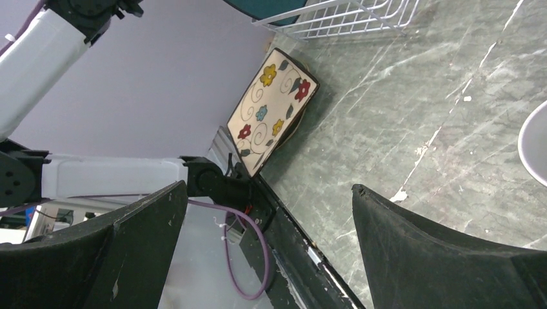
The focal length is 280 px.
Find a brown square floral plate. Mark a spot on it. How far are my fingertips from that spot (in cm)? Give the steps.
Where the fingertips would meet: at (267, 188), depth ≈ 14.9 cm
Brown square floral plate: at (284, 86), depth ≈ 53.6 cm
Ahead = object depth − fingertip depth = 53.6 − 14.9 = 38.7 cm
Right of the fingertips ≈ 1.7 cm
Down from the fingertips ≈ -14.6 cm
Straight-line distance = √(ahead² + right² + down²) = √(38.7² + 1.7² + (-14.6)²) = 41.4 cm
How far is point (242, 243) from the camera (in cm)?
55.1
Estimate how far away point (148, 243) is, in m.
0.105
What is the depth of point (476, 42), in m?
0.302
